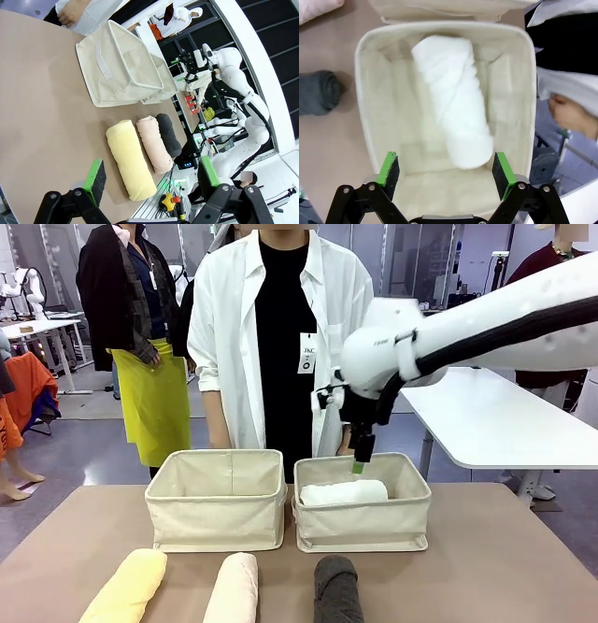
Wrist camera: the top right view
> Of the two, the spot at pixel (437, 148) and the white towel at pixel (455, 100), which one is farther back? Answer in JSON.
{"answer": "spot at pixel (437, 148)"}
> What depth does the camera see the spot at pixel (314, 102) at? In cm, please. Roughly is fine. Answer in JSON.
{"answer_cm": 21}
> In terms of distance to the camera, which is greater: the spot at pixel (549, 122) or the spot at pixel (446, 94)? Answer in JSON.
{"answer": "spot at pixel (549, 122)"}
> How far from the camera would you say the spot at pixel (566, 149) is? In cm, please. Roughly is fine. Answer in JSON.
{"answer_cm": 146}
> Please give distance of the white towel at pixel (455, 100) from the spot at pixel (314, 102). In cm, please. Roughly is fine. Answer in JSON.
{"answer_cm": 22}
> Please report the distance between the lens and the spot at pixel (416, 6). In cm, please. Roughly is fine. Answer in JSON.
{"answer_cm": 18}
